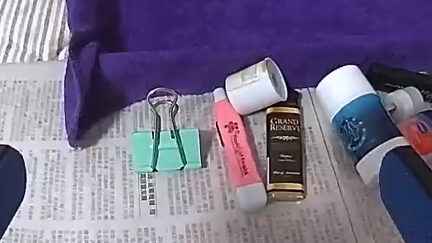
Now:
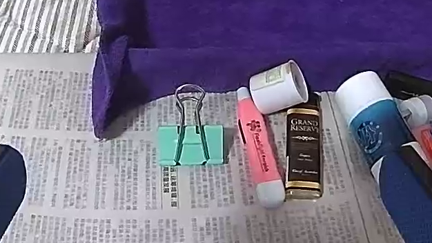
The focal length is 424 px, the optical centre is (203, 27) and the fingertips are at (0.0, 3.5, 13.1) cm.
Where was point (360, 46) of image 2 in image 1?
[342, 40]
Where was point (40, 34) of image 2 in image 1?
[14, 43]
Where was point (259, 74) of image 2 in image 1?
[234, 74]
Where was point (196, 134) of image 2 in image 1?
[171, 139]
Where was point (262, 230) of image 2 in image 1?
[244, 236]
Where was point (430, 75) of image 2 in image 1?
[416, 66]
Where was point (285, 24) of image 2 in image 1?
[262, 21]
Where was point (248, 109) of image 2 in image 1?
[225, 110]
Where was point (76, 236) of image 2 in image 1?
out of view
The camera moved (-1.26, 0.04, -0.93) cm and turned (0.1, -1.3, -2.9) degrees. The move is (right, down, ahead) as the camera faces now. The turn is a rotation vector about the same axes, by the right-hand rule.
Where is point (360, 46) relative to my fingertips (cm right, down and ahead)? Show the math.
Same point in image 1: (342, 40)
Lens distortion: too large to triangulate
Depth by eye ~ 28.9 cm
Right of the camera ~ 11.2 cm
Down from the camera ~ 1.3 cm
Offset = (right, down, depth) - fingertips = (11.2, 1.3, 28.9) - (0.0, 3.5, 13.1) = (11.2, -2.2, 15.8) cm
Between the fingers? no
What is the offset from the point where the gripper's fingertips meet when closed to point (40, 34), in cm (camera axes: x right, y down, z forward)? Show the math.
Same point in image 1: (14, 43)
Lens distortion: too large to triangulate
Depth by eye ~ 34.9 cm
Right of the camera ~ -14.2 cm
Down from the camera ~ 0.5 cm
Offset = (right, down, depth) - fingertips = (-14.2, 0.5, 34.9) - (0.0, 3.5, 13.1) = (-14.2, -3.0, 21.8) cm
Between the fingers? no
